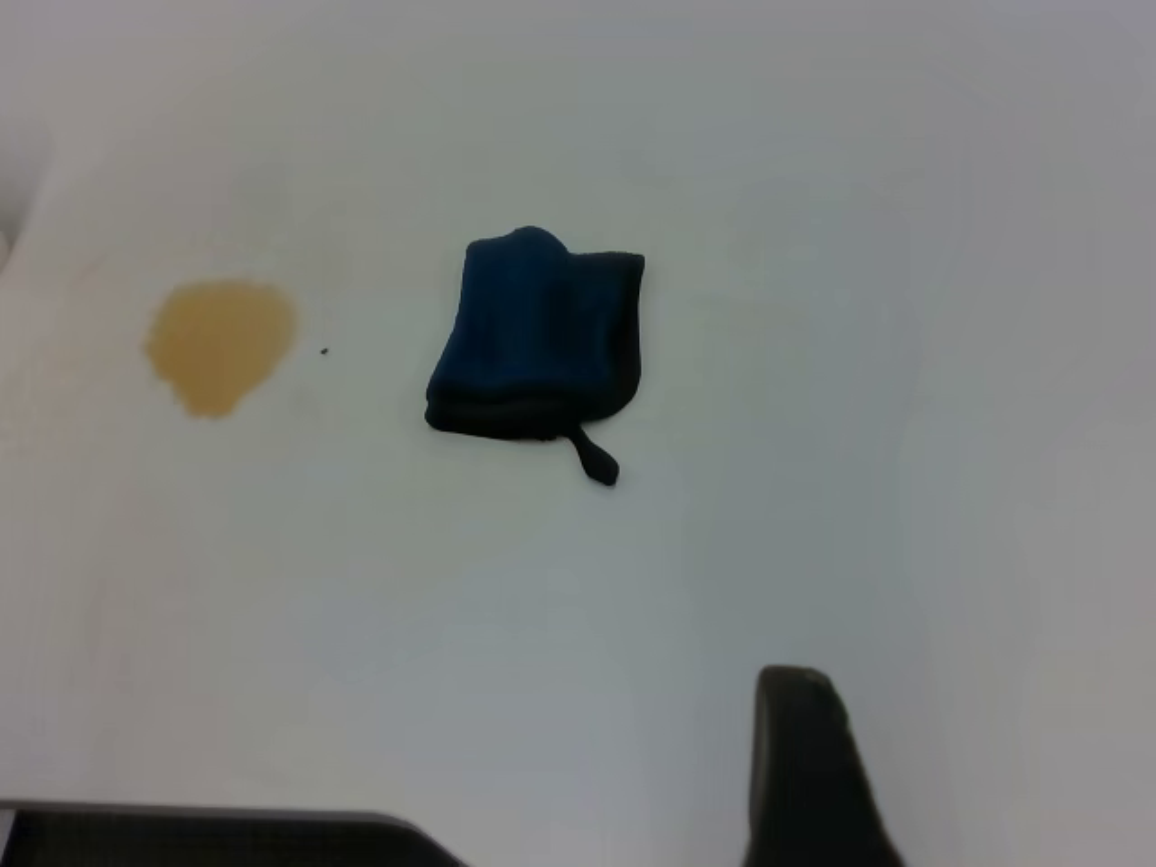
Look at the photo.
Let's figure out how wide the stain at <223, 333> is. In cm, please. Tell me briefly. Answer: The width of the stain at <223, 333> is 7.8 centimetres.
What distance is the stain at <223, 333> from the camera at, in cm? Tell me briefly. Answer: The camera sees the stain at <223, 333> at a depth of 60.8 centimetres.
